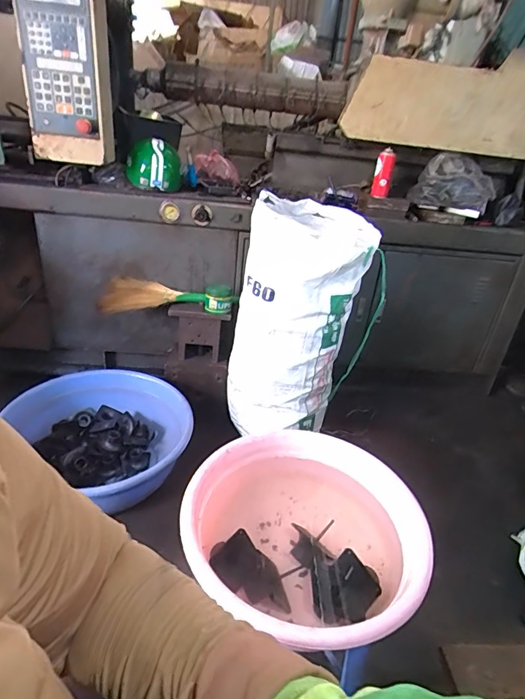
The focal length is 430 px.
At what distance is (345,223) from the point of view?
1.535 metres

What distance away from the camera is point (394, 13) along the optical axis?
203.1 cm

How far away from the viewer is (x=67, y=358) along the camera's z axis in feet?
6.354

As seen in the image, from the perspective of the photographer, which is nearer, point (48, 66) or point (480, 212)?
point (48, 66)

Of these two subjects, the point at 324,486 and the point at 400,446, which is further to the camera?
the point at 400,446

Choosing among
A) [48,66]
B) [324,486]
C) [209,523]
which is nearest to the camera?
[209,523]

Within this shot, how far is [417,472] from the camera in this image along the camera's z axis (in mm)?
2027

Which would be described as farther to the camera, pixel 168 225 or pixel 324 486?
pixel 168 225

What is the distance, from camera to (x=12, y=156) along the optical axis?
162.1 cm

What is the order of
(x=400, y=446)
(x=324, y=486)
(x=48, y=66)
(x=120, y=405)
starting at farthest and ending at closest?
(x=400, y=446) > (x=120, y=405) > (x=48, y=66) > (x=324, y=486)

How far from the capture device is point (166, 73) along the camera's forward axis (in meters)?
1.863

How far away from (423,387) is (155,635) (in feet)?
6.565

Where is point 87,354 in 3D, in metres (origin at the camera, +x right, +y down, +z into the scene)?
(-0.796, 0.024, 1.934)

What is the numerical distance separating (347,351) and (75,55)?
1564mm

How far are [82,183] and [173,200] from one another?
0.395 m

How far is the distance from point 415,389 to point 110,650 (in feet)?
6.542

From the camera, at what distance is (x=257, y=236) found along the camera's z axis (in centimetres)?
138.0

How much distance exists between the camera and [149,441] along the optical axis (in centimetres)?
160.5

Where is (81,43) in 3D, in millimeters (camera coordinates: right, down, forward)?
(-593, -1001, 1392)

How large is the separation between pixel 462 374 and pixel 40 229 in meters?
1.964

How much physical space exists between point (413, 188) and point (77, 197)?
1.431 meters

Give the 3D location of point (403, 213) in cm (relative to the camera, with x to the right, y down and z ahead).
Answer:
(61.6, -59.4, 185.5)

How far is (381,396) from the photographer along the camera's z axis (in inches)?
83.08
